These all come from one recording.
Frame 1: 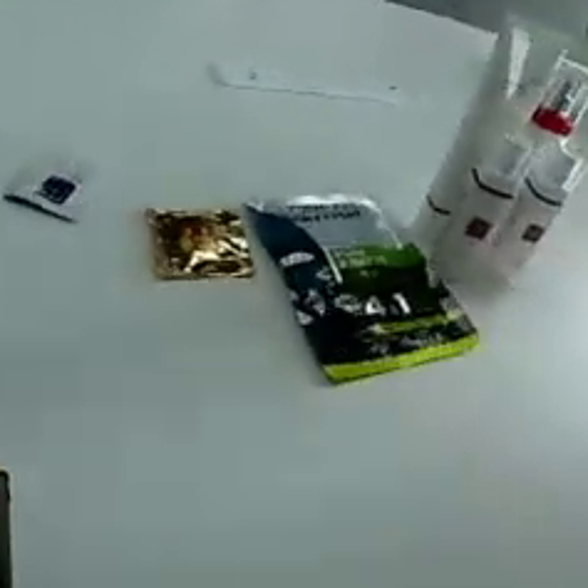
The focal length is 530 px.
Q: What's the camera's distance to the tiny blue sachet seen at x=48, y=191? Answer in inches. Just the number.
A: 12.3
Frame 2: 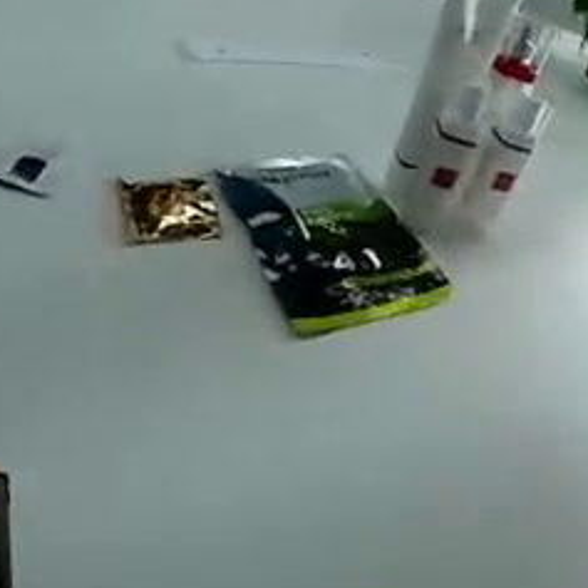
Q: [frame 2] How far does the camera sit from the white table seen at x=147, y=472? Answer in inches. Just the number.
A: 7.8
